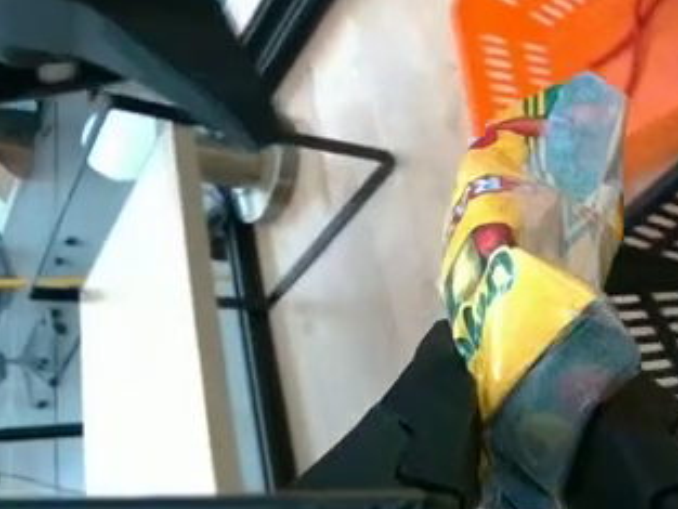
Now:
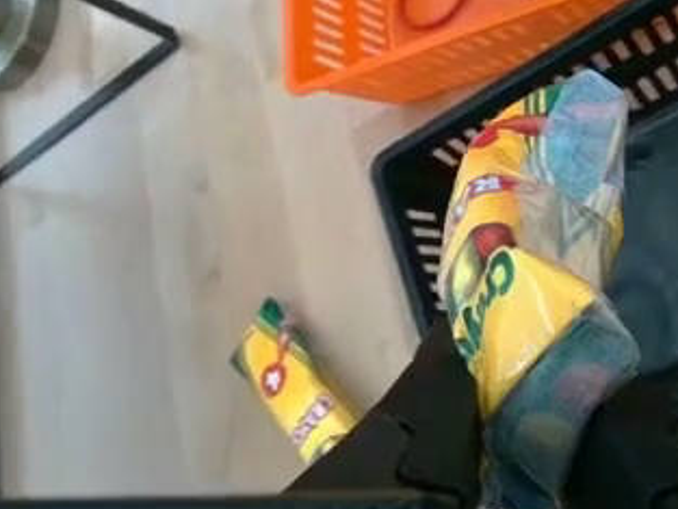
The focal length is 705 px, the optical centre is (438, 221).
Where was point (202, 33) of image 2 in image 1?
[411, 150]
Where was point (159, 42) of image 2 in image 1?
[378, 165]
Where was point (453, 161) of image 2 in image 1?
[645, 242]
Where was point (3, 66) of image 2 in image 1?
[265, 204]
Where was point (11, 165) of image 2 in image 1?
[283, 284]
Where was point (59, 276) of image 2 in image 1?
[331, 374]
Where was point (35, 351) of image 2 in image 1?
[322, 440]
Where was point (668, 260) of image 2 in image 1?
out of view
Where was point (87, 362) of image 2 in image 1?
hidden
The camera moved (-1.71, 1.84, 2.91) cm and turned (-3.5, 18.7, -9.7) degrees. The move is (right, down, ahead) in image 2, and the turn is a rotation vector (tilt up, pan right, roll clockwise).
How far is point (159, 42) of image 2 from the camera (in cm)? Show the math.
In image 1: (378, 165)
Lens distortion: small
With the camera's turn undone = (378, 165) rotated by (3.5, -18.7, 9.7) degrees = (146, 84)
Shift in y = 84 - 42 = 42 px
Pixels from centre = 84 - 221 = -137 px
Depth = (focal length × move down - pixels from centre × move ahead) / shift = (705 × 1.84 - (-137) × 2.91) / 42 = (1297.2 - (-398.67)) / 42 = 1695.87 / 42 = 40.4 cm
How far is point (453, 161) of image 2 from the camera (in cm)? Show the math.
In image 1: (645, 242)
Lens distortion: small
With the camera's turn undone = (645, 242) rotated by (3.5, -18.7, 9.7) degrees = (408, 213)
Shift in y = 213 - 161 = 52 px
Pixels from centre = 213 - 221 = -8 px
Depth = (focal length × move down - pixels from centre × move ahead) / shift = (705 × 1.84 - (-8) × 2.91) / 52 = (1297.2 - (-23.28)) / 52 = 1320.48 / 52 = 25.4 cm
